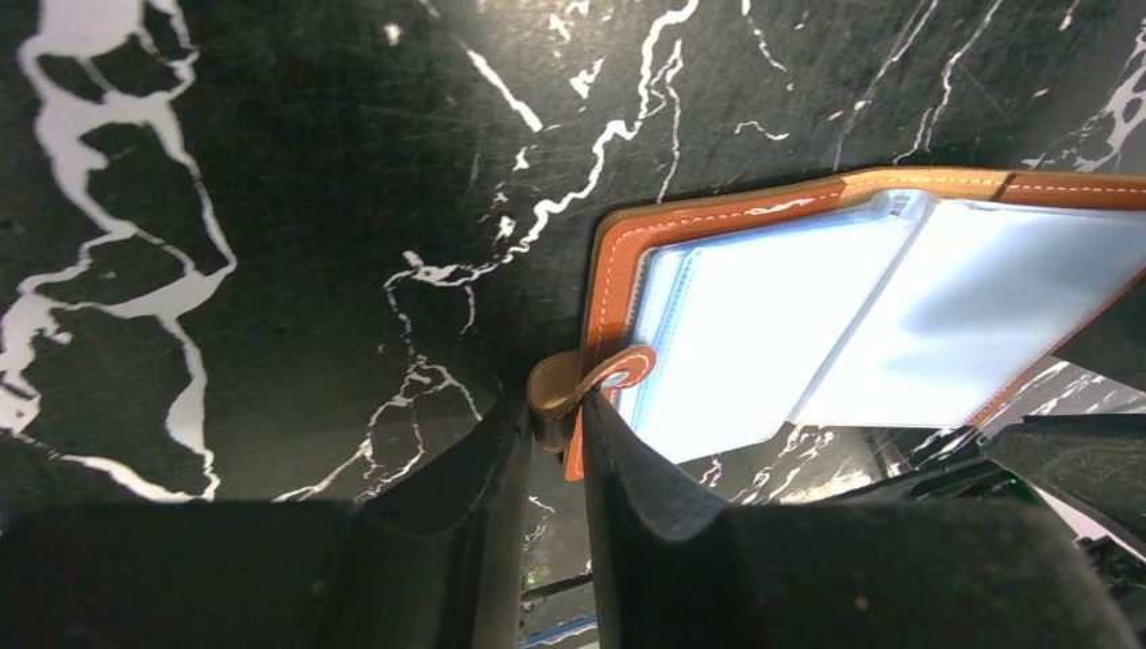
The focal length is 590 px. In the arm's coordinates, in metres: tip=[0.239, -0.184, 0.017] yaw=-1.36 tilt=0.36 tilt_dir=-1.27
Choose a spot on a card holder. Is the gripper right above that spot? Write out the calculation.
Card holder: pixel (658, 237)
Going straight down, the gripper lands at: (553, 399)
Gap right in the image ≈ 0.023 m
Gap up in the image ≈ 0.047 m
Image right, in the arm's axes = (cos(yaw), sin(yaw)) = (cos(-1.36), sin(-1.36)) = (0.209, -0.978)
Image up, in the arm's axes = (-sin(yaw), cos(yaw)) = (0.978, 0.209)
Move = gap right × image right + gap up × image up = 0.023 × (0.209, -0.978) + 0.047 × (0.978, 0.209) = (0.051, -0.013) m
New position = tip + move = (0.239, -0.184) + (0.051, -0.013) = (0.290, -0.197) m
Distance to move = √(0.051² + (-0.013)²) = 0.053 m
Lined up (within 0.02 m)? 0.053 ≥ 0.02, so no
